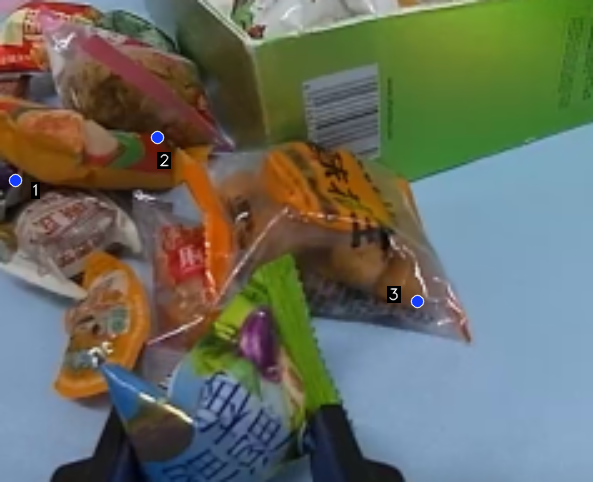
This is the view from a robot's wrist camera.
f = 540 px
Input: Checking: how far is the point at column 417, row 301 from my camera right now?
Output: 14.7 cm
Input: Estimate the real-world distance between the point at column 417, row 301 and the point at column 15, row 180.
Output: 15.3 cm
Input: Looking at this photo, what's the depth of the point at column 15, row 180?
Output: 18.8 cm
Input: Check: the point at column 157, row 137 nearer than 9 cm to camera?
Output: no
